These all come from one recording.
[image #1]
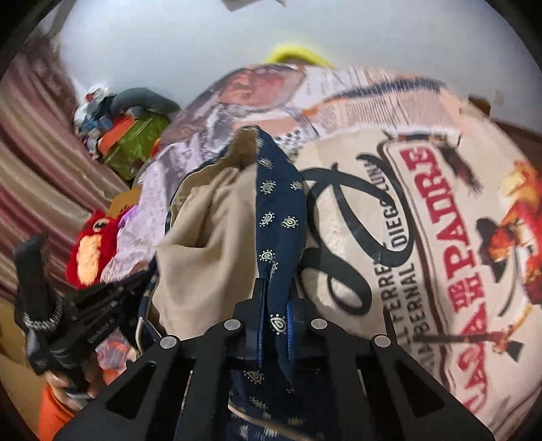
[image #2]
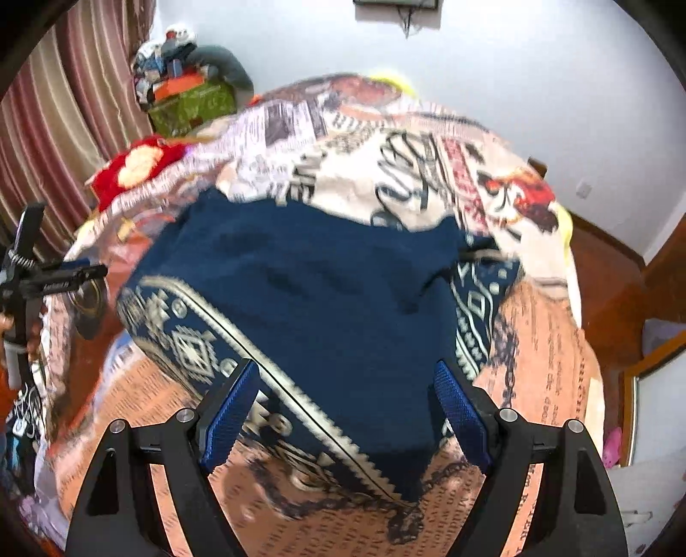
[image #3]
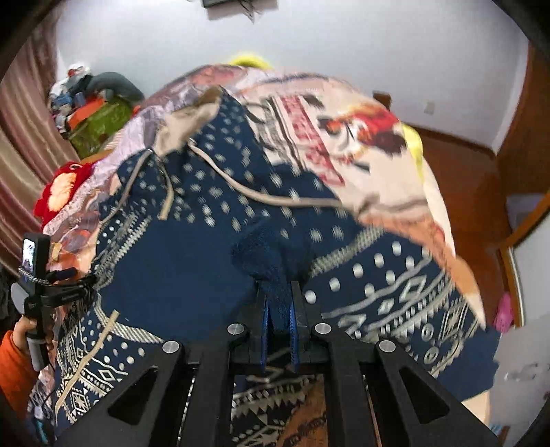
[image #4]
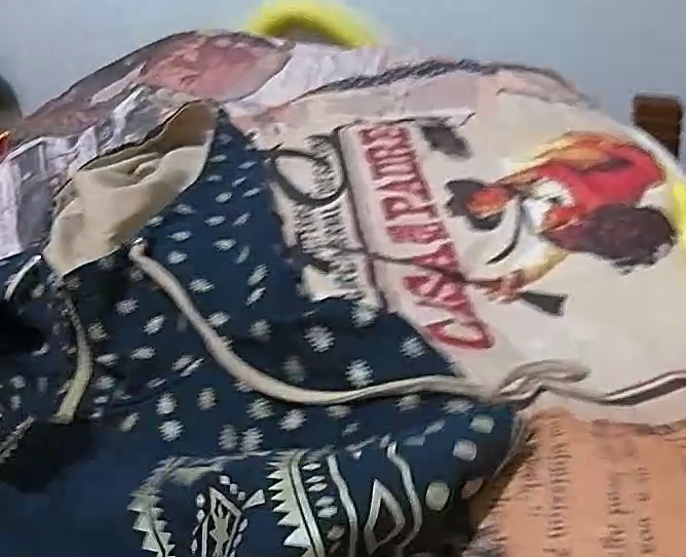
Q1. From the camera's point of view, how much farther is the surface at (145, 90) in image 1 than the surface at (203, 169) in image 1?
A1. About 717 millimeters.

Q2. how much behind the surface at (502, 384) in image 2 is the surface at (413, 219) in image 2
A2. About 127 millimeters.

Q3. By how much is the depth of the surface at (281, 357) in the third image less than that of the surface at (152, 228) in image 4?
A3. 254 millimeters.

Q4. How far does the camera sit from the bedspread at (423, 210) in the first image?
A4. About 137 millimeters.

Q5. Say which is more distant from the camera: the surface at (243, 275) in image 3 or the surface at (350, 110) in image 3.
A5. The surface at (350, 110) in image 3.

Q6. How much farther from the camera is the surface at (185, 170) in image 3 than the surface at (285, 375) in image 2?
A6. 111 millimeters.

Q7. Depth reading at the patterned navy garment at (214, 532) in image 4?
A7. About 193 millimeters.

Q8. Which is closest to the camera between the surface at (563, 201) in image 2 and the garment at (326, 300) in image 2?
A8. The garment at (326, 300) in image 2.

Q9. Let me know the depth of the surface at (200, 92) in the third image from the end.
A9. About 1054 millimeters.

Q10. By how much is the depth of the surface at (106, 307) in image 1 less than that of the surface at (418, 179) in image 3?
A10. 126 millimeters.

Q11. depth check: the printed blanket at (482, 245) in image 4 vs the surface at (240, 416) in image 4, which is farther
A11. The printed blanket at (482, 245) in image 4.

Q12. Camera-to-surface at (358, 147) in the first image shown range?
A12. About 186 millimeters.

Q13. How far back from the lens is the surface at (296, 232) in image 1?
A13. About 133 millimeters.

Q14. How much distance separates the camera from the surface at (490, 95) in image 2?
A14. About 910 millimeters.

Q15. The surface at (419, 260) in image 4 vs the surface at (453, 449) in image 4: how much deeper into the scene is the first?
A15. About 177 millimeters.

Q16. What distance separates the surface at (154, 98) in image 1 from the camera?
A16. About 1039 millimeters.

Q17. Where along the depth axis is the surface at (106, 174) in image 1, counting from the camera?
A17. About 1232 millimeters.

